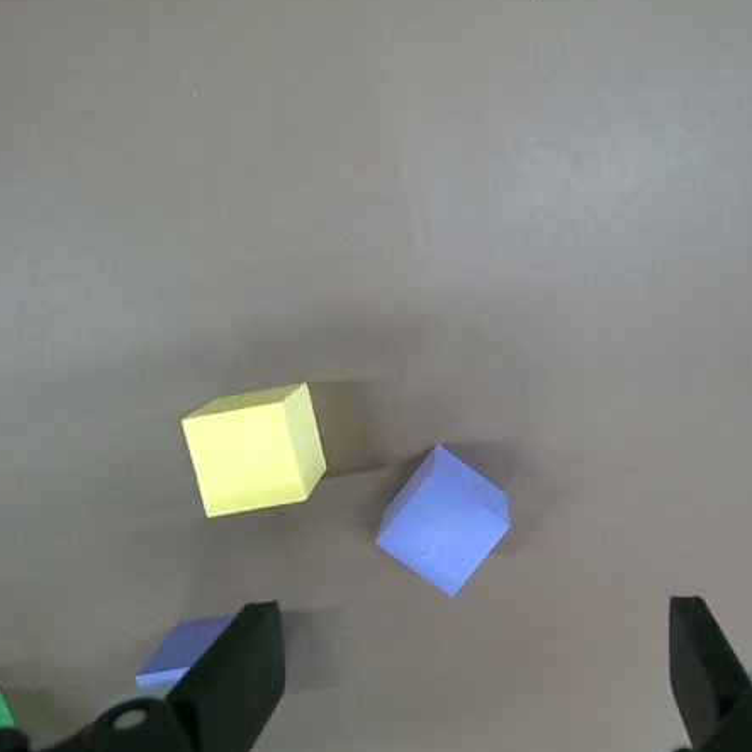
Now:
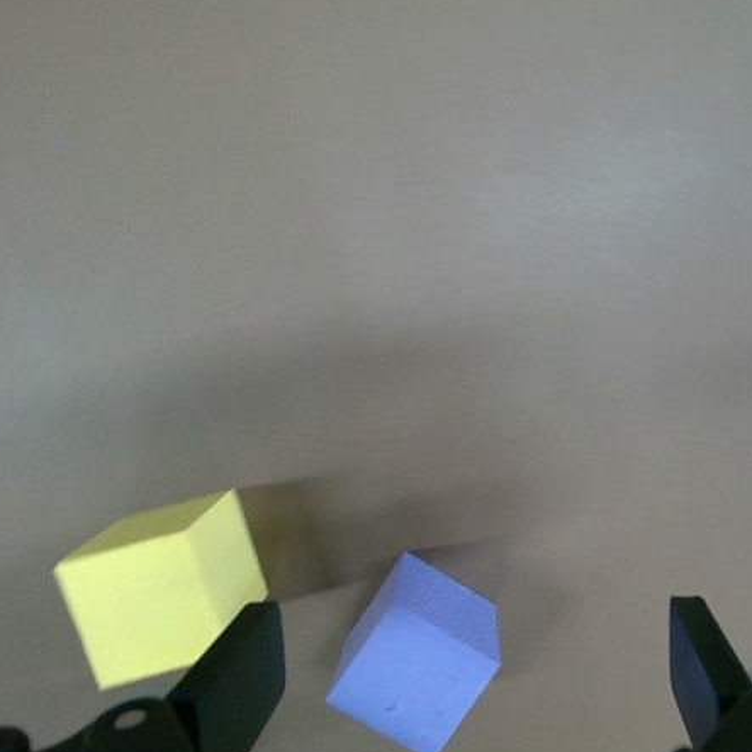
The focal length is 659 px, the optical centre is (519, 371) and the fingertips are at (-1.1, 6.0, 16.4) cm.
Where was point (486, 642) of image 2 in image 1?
[499, 510]
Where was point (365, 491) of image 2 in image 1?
[409, 394]
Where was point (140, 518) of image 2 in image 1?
[233, 398]
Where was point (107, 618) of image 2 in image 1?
[216, 463]
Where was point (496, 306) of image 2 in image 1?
[527, 256]
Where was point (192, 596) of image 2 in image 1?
[281, 455]
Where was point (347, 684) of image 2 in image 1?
[391, 533]
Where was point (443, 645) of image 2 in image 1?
[467, 508]
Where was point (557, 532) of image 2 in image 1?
[560, 441]
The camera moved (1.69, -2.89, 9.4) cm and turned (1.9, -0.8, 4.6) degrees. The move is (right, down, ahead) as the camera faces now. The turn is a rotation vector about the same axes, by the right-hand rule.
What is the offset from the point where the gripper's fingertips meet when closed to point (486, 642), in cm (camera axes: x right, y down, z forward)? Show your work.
Match in image 1: (499, 510)
Lens distortion: small
With the camera's turn undone = (499, 510) rotated by (-1.9, 0.8, -4.6) degrees = (520, 534)
Disparity in y = 534 - 642 = -108 px
Pixels from centre = 534 - 371 = 163 px
Depth = (focal length × move down - pixels from centre × move ahead) / disparity = (659 × (-2.89) - 163 × 9.4) / (-108) = (-1904.51 - 1532.2) / (-108) = -3436.71 / (-108) = 31.8 cm
Right of the camera = (x - centre x) × depth / focal length = (486 - 519) × 31.8 / 659 = -1.6 cm
Down from the camera = (y - centre y) × depth / focal length = (642 - 371) × 31.8 / 659 = 13.1 cm
From the fingertips = (right, down, depth) - fingertips = (-1.6, 13.1, 31.8) - (-1.1, 6.0, 16.4) = (-0.5, 7.1, 15.4) cm
Would closing now pinch that exact spot? no
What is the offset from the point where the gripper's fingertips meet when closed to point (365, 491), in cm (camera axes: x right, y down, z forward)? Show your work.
Match in image 1: (409, 394)
Lens distortion: small
With the camera's turn undone = (409, 394) rotated by (-1.9, 0.8, -4.6) degrees = (421, 424)
Disparity in y = 424 - 491 = -67 px
Pixels from centre = 424 - 371 = 53 px
Depth = (focal length × move down - pixels from centre × move ahead) / disparity = (659 × (-2.89) - 53 × 9.4) / (-67) = (-1904.51 - 498.2) / (-67) = -2402.71 / (-67) = 35.9 cm
Right of the camera = (x - centre x) × depth / focal length = (365 - 519) × 35.9 / 659 = -8.4 cm
Down from the camera = (y - centre y) × depth / focal length = (491 - 371) × 35.9 / 659 = 6.5 cm
From the fingertips = (right, down, depth) - fingertips = (-8.4, 6.5, 35.9) - (-1.1, 6.0, 16.4) = (-7.3, 0.5, 19.5) cm
Would closing now pinch that exact spot? no
